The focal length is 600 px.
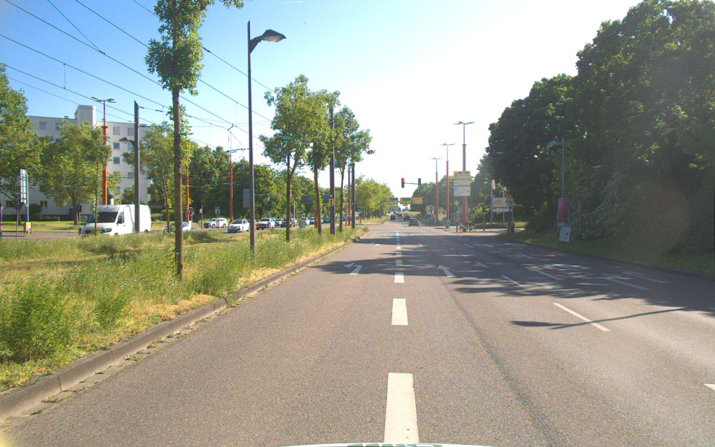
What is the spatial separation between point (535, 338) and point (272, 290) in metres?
6.37

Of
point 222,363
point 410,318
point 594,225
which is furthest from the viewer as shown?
point 594,225

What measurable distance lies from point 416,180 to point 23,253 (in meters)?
57.9

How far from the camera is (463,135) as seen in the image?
72780 millimetres

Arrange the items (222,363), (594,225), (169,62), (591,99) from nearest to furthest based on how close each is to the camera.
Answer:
(222,363), (169,62), (591,99), (594,225)

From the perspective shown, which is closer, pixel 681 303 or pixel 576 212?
pixel 681 303

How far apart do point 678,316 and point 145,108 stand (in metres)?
34.2

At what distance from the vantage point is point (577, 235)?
38.3 metres

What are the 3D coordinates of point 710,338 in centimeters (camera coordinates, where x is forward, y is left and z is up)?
(816, -472, -153)

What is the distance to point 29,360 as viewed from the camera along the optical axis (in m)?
5.54

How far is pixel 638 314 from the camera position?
10.1 m

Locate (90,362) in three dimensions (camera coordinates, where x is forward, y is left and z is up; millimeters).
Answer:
(5857, 2660, -1322)

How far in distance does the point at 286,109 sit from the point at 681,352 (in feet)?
51.6

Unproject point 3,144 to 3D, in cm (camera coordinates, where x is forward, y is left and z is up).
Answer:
(2500, 1498, 298)

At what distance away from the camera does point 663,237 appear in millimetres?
25188

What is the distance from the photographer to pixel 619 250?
2833 centimetres

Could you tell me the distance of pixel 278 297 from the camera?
460 inches

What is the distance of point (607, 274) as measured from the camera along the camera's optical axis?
1789cm

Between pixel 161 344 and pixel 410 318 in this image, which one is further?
pixel 410 318

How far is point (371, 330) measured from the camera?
8.43 m

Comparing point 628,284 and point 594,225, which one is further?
point 594,225

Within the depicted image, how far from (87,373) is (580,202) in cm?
4094

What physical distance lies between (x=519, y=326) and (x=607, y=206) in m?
32.4
